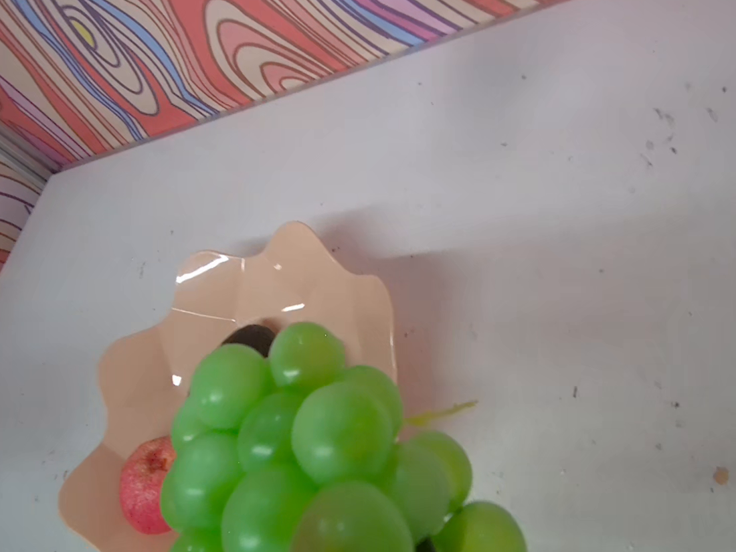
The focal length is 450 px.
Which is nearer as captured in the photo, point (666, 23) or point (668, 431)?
point (668, 431)

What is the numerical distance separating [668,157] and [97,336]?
0.54 metres

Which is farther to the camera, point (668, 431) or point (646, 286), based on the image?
point (646, 286)

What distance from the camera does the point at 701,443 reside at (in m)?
0.23

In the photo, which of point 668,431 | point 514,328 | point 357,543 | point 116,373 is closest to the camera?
point 357,543

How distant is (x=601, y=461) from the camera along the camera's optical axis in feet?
0.79

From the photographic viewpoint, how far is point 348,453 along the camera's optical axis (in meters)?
0.08

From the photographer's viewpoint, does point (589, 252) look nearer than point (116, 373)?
Yes

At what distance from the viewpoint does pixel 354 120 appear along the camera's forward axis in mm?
472

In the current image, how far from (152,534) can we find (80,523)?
0.162 feet

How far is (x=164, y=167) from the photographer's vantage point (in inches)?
23.31

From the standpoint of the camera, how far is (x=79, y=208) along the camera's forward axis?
636 mm

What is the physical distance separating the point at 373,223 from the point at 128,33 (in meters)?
0.41

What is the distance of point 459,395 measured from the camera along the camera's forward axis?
0.945 ft

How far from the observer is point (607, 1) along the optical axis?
0.40m

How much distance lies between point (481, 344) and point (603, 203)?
0.13 m

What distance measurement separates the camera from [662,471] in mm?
228

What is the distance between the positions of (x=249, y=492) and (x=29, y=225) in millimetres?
769

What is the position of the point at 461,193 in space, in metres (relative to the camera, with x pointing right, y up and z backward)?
(0.075, 0.062, -0.368)

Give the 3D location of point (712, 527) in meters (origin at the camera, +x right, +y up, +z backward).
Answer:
(0.163, -0.111, -0.209)

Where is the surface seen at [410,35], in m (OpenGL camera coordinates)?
(0.047, 0.250, -0.511)

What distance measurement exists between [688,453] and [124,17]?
0.66 meters

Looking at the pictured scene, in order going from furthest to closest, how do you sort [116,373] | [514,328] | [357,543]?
[116,373] → [514,328] → [357,543]
